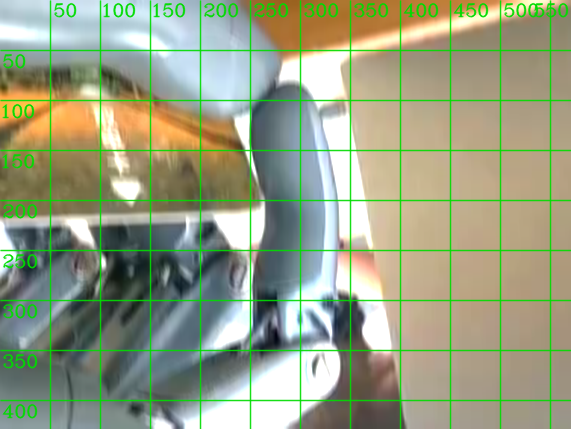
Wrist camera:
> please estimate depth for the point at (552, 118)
31.3 centimetres.
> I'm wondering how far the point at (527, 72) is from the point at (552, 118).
3.3 centimetres.
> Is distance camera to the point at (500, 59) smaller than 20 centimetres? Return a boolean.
False
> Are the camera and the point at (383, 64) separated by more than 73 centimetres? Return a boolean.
False
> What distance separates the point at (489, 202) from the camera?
29.7 centimetres.
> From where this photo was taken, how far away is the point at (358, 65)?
37.2 centimetres.
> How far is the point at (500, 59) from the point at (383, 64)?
6.2 centimetres.
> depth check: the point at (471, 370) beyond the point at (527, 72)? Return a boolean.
False
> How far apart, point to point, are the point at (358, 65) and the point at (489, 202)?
12.0 centimetres.
